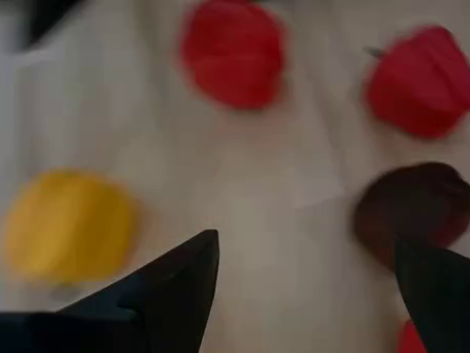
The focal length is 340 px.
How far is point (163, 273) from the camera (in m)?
0.074
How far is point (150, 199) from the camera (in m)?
0.275
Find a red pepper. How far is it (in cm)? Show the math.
Pixel: (233, 57)
Edges: (181, 54), (283, 54)
Span in the image = 283 − 181 = 102 px
Actual span ≈ 7.4 cm
Depth = focal length × actual span / span in the image = 340 × 7.4 / 102 = 24.7 cm
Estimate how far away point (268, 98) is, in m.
0.270
